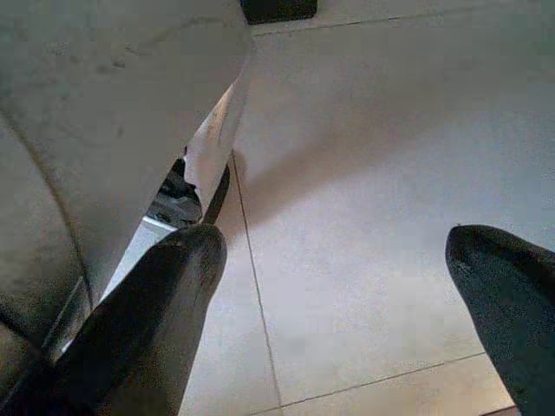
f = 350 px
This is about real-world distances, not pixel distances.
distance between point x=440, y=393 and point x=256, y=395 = 31.3 centimetres.
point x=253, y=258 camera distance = 55.3 centimetres.
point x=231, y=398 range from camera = 56.0 centimetres.
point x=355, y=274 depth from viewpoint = 57.8 centimetres.
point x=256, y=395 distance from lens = 56.5 centimetres.
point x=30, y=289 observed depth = 6.7 centimetres.
